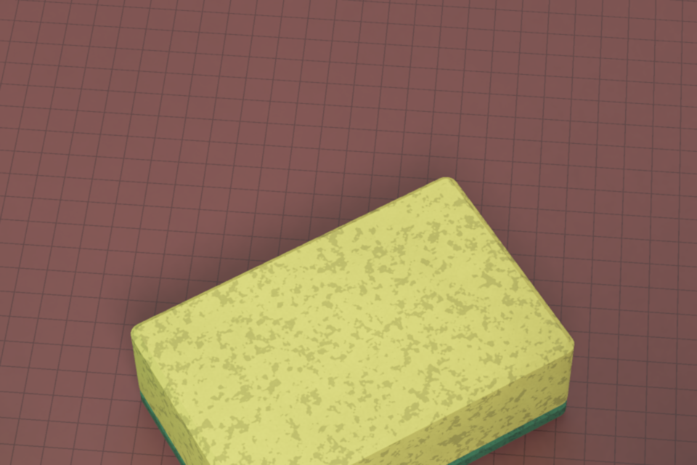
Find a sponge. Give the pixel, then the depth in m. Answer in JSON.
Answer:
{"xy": [361, 348], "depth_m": 0.714}

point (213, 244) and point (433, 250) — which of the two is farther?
point (213, 244)

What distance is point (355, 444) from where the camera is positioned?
2.282 feet

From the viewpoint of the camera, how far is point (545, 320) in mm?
718

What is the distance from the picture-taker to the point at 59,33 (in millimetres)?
832

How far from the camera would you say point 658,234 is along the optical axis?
0.783 metres

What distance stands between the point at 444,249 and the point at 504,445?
6.3 cm

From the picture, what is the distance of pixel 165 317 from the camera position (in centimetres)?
72.0

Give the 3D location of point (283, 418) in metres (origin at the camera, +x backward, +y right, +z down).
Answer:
(-0.701, -0.019, 0.053)

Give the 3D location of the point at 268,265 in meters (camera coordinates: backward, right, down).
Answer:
(-0.730, -0.024, 0.010)

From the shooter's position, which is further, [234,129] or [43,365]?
[234,129]

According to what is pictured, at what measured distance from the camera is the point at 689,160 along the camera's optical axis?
79.9 cm

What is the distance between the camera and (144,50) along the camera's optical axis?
32.56 inches

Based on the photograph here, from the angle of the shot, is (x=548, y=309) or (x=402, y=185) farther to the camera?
(x=402, y=185)

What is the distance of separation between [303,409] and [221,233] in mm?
101

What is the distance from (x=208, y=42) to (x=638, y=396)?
195mm

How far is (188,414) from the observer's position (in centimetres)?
70.2

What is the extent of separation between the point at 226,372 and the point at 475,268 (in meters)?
0.081
